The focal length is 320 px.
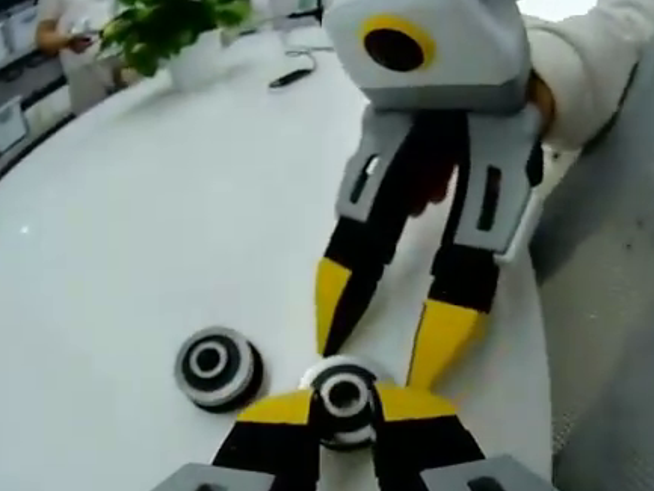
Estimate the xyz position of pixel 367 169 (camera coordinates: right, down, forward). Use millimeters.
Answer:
(20, -37, 154)

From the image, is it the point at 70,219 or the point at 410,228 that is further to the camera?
the point at 70,219

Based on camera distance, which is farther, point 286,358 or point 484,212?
point 286,358

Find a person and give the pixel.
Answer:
[77, 6]

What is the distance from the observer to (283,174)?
0.946 ft

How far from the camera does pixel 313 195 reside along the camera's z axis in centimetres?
25.9

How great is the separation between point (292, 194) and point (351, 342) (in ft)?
0.47

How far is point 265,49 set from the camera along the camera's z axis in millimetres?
965

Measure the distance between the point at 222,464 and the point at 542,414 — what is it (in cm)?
14.2

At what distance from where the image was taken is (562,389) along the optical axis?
13.1 centimetres

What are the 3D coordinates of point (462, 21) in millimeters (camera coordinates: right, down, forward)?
(43, -72, 78)

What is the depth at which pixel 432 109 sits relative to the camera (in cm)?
13.1

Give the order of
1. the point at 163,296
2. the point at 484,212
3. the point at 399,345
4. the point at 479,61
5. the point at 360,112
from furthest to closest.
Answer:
the point at 360,112, the point at 163,296, the point at 399,345, the point at 484,212, the point at 479,61

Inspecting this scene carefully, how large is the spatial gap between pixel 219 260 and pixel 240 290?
0.114 feet

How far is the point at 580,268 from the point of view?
167 mm

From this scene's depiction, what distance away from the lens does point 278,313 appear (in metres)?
0.18

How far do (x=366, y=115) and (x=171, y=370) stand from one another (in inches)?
6.90

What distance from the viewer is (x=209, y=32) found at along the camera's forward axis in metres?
0.57

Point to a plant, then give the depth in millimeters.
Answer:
[177, 15], 482 millimeters
